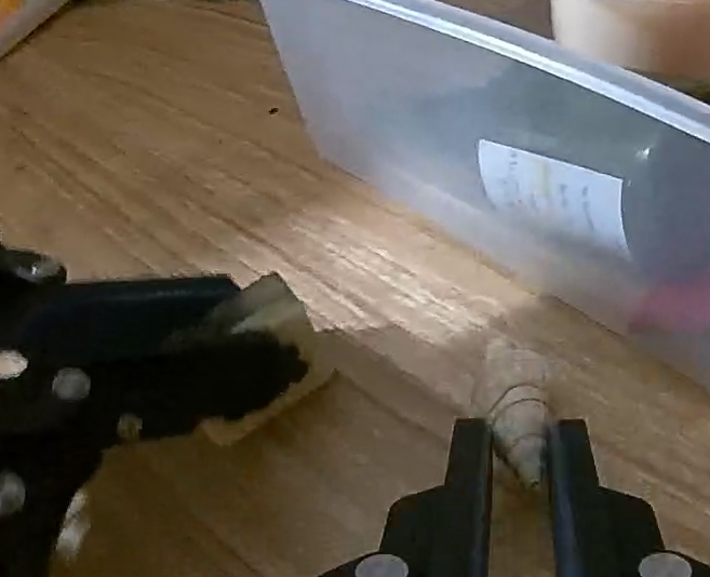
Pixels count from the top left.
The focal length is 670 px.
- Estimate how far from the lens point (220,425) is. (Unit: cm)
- Around 14.5 cm.
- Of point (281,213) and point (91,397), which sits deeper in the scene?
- Point (281,213) is more distant.
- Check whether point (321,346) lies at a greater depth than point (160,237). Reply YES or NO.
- NO
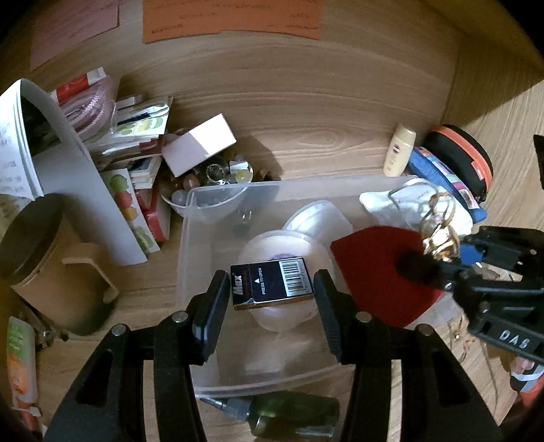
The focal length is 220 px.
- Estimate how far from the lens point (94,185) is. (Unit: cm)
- Around 12.5 cm.
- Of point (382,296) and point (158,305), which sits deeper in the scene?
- Point (158,305) is more distant.
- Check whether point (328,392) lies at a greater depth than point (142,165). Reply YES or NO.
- NO
